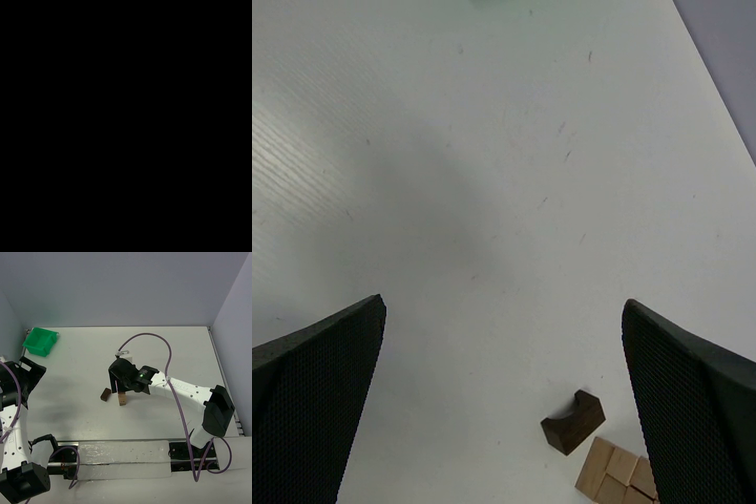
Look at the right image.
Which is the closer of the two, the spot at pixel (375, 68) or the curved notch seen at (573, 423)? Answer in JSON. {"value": "spot at pixel (375, 68)"}
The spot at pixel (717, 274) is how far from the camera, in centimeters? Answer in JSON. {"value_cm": 58.1}
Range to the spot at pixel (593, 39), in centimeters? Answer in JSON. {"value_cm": 43.0}
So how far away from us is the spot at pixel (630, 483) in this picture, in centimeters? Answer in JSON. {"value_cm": 40.9}
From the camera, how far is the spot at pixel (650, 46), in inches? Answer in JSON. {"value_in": 18.8}
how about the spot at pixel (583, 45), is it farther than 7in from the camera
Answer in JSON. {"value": true}
